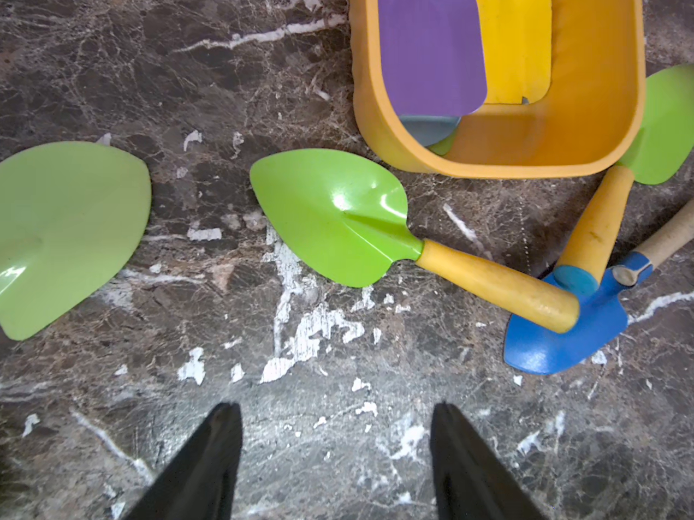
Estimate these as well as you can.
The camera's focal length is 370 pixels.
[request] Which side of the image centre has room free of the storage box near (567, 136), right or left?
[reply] left
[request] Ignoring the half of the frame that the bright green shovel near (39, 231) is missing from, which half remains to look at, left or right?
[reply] left
